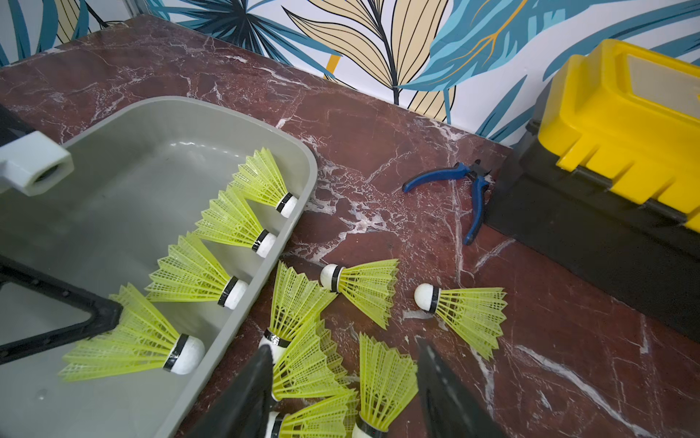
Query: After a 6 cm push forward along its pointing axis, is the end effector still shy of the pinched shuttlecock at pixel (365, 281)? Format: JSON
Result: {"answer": true}
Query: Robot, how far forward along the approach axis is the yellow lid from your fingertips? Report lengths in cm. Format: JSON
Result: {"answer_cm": 14.7}
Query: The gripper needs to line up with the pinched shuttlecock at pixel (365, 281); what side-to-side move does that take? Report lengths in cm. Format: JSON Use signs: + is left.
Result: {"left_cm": -1.9}
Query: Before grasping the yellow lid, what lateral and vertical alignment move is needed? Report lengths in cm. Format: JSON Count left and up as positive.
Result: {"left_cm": -22.1, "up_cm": 6.3}
